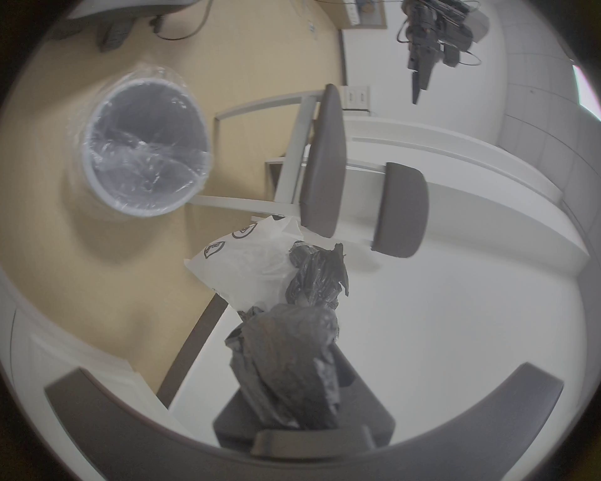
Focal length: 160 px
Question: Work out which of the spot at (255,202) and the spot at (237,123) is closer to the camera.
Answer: The spot at (255,202)

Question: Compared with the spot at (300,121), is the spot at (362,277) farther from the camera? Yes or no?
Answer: Yes

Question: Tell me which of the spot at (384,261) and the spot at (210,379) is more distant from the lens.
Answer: The spot at (384,261)

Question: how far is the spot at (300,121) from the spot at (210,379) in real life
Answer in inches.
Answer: 33.1 inches

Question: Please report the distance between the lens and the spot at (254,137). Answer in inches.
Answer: 26.8 inches

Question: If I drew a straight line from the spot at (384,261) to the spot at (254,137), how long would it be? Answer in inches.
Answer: 33.3 inches

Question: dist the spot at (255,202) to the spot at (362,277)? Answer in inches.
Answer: 20.4 inches

